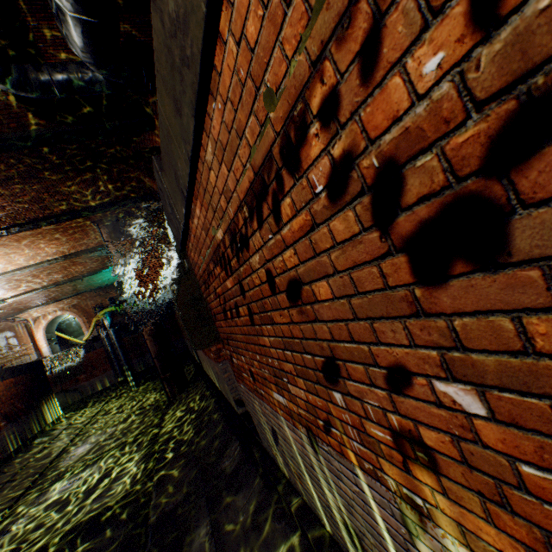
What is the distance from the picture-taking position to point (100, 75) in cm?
629

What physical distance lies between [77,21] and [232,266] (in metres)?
3.35

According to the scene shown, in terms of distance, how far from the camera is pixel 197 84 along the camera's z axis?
57.0 inches

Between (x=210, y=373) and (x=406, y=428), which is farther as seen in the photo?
(x=210, y=373)

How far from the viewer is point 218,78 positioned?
4.47 feet

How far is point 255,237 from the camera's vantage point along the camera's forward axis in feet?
5.53

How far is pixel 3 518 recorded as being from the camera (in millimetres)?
8734

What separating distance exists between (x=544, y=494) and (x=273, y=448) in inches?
153

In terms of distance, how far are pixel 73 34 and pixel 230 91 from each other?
350 centimetres

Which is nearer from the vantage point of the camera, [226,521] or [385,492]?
[385,492]

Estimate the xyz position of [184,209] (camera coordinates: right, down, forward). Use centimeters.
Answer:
(-99, -72, 299)

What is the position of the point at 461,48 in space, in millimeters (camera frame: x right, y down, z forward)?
(337, -414, 503)

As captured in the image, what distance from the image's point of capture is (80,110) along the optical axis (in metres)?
7.35

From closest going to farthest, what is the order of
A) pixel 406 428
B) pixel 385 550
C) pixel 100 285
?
pixel 406 428 → pixel 385 550 → pixel 100 285

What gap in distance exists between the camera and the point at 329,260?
1.10 metres

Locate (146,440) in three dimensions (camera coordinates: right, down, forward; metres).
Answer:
(-4.91, 6.22, 10.45)

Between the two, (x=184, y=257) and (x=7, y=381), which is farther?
(x=7, y=381)

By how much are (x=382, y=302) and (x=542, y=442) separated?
484 mm

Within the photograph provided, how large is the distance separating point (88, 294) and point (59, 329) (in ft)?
41.4

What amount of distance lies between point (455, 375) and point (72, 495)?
12.5 metres

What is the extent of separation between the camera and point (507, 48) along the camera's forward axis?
1.48 ft

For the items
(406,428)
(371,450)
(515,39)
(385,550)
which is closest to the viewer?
(515,39)

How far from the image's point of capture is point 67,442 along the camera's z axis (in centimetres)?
1452
